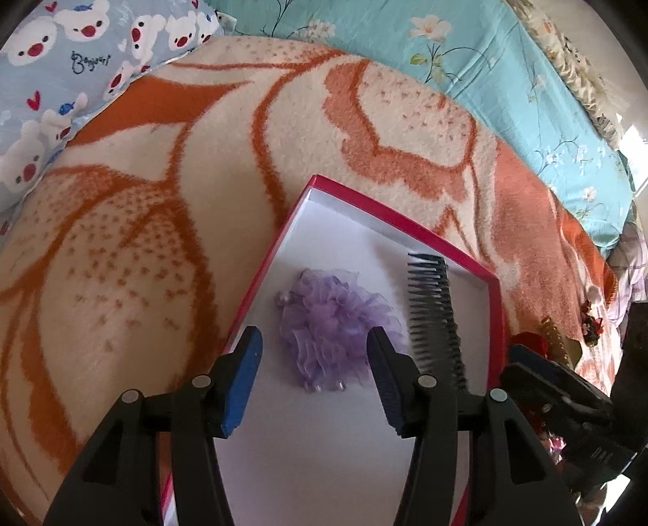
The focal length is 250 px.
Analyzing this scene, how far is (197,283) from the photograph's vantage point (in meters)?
0.150

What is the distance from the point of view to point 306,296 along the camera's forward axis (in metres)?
0.139

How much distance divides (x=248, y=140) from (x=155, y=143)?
9.6 centimetres

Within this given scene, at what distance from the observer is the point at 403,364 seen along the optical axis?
87mm

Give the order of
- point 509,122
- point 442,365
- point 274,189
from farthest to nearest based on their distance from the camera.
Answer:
point 509,122
point 274,189
point 442,365

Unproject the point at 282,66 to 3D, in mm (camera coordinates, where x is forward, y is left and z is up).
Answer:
(274, 54, 276)

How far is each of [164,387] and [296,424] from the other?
0.080 m

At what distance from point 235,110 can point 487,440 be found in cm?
32.4

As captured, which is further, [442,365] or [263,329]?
[442,365]

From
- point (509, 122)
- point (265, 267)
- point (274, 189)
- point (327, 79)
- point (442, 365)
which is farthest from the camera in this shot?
point (509, 122)

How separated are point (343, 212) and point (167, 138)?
189 mm

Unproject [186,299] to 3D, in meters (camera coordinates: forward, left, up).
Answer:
(0.142, 0.086, -0.023)

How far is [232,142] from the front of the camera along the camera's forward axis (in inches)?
8.54

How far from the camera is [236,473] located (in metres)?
0.100

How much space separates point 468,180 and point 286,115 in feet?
0.878

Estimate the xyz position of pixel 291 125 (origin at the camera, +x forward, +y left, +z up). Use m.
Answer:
(0.245, 0.034, 0.149)

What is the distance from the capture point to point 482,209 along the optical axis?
1.031 ft

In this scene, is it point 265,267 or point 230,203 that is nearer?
point 265,267

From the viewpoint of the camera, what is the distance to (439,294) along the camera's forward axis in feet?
0.644

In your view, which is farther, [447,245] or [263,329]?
[447,245]

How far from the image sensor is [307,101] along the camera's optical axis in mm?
264

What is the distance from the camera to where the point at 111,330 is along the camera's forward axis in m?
0.112

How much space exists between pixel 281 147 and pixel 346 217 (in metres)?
0.101
